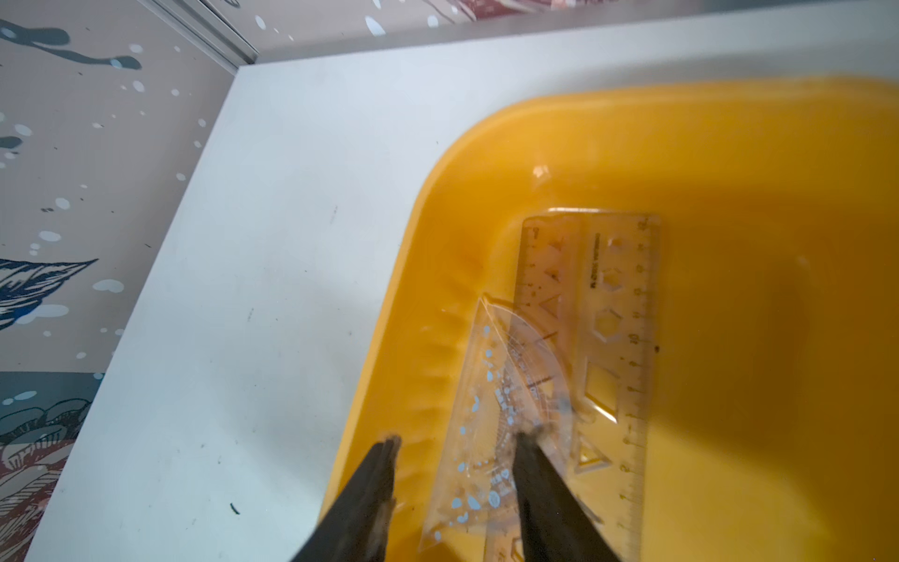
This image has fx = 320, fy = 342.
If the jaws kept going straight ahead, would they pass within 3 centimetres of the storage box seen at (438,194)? No
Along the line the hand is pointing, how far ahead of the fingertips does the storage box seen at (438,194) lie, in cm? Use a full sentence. Projected onto the approach axis, the distance from the fingertips to the storage box seen at (438,194) comes to 7.3 centimetres.
